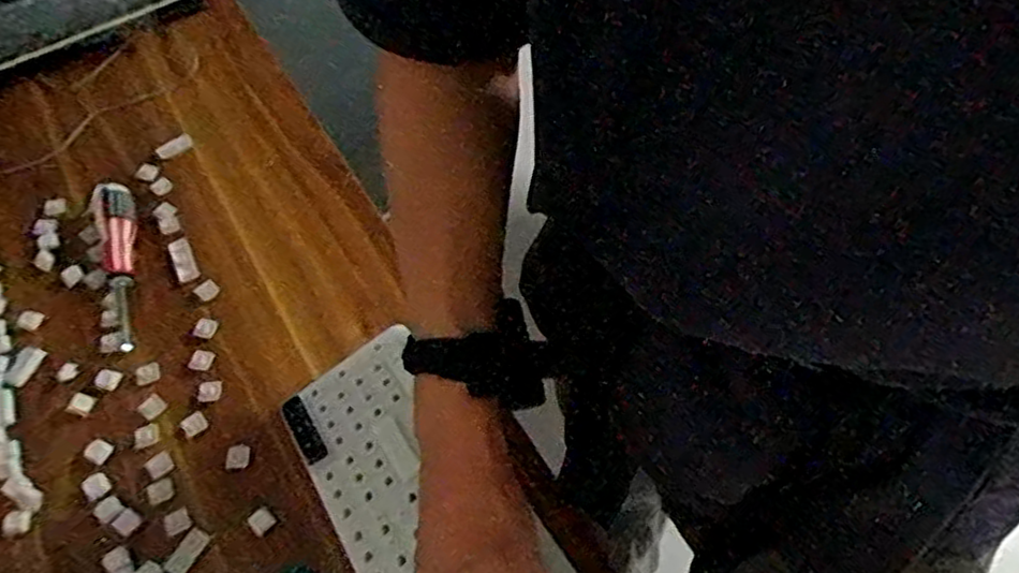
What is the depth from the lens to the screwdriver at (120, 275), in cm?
72.6
